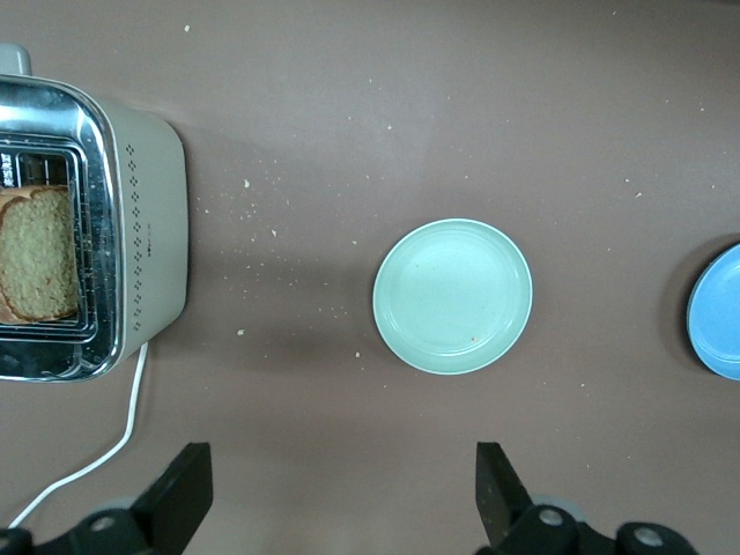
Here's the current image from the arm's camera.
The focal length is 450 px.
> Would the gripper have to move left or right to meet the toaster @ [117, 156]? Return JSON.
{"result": "left"}
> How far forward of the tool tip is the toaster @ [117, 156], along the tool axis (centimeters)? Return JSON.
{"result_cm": 20.8}
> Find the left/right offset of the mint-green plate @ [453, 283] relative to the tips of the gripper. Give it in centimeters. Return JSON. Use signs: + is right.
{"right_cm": 11.0}
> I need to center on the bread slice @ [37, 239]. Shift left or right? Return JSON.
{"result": "left"}
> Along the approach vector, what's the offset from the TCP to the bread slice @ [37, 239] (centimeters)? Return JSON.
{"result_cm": 18.6}
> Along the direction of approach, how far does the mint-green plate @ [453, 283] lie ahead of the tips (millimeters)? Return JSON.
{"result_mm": 402}
